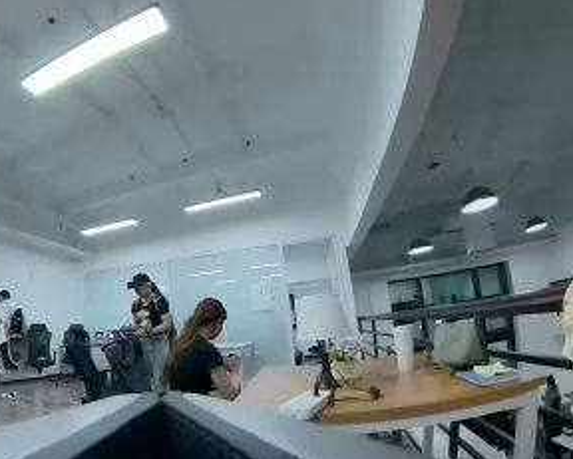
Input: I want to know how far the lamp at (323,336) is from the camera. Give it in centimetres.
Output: 111
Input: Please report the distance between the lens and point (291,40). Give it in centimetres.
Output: 300
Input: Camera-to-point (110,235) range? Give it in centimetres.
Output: 544
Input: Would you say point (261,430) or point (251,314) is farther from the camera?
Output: point (251,314)
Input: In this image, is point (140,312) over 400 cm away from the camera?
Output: No
